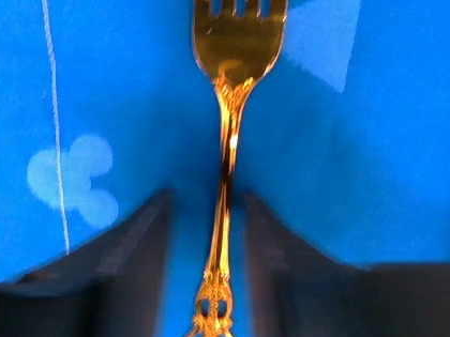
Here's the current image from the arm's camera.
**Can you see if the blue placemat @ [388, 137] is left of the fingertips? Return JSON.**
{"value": false}

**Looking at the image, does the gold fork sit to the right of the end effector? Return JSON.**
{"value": true}

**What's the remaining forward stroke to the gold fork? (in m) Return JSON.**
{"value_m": 0.019}

